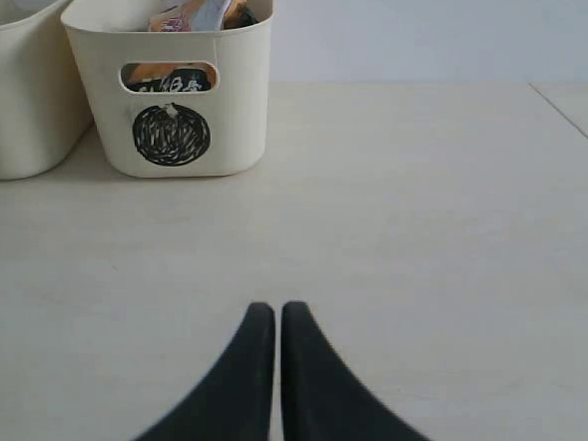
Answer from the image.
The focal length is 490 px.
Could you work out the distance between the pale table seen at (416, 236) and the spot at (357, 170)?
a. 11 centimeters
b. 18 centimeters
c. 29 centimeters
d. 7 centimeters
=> a
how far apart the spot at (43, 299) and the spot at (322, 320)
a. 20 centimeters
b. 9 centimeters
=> a
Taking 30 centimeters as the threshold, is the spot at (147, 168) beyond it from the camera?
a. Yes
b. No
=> a
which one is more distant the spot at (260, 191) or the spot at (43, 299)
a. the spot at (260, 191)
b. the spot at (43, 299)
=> a
